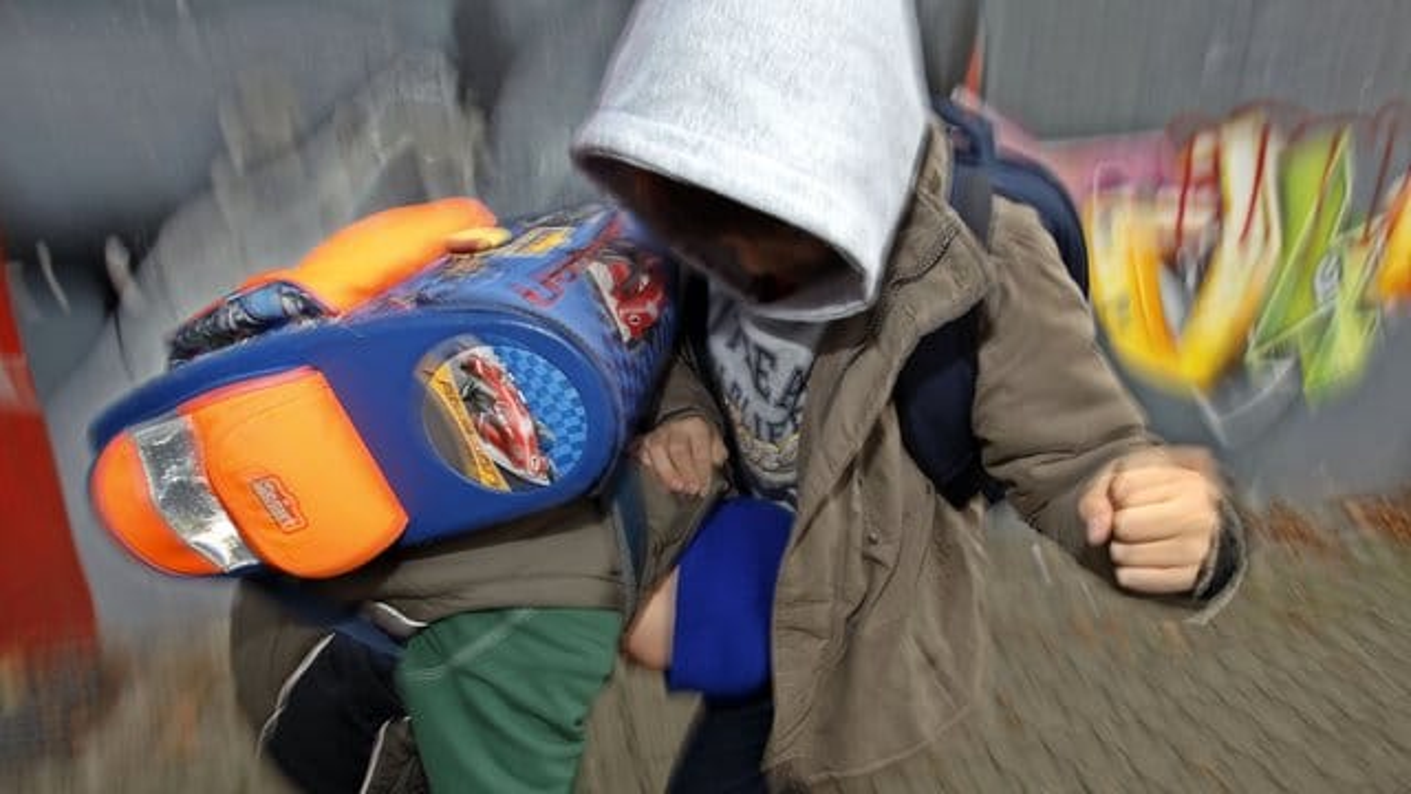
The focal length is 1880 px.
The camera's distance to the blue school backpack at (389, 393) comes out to four feet.
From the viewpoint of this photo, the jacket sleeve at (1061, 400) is four feet away.
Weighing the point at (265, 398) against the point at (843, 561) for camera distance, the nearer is the point at (265, 398).
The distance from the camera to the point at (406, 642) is four feet.
